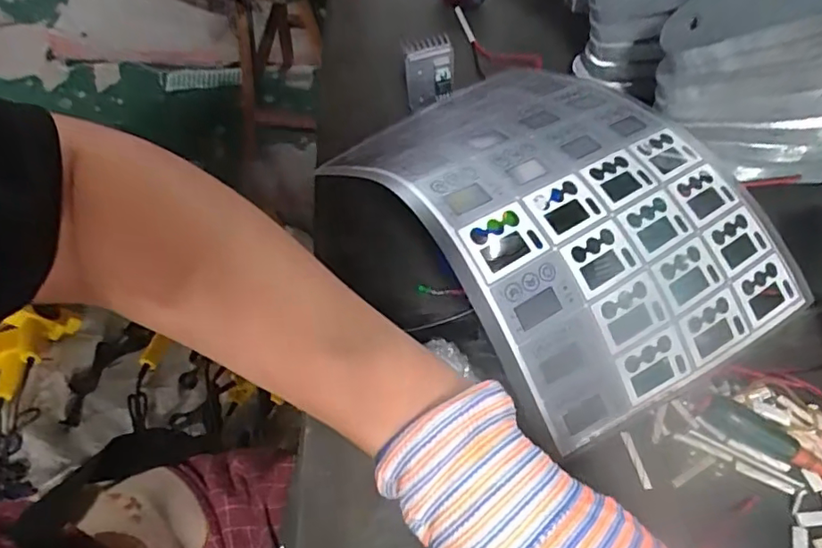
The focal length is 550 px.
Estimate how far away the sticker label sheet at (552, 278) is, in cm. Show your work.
Endpoints: (451, 93), (696, 381)
Physical span ~ 21.2 cm
Apparent span = sqrt((696 - 451)**2 + (381 - 93)**2) = 378 px
Depth = focal length * physical span / apparent span = 550 * 21.2 / 378 = 30.8 cm
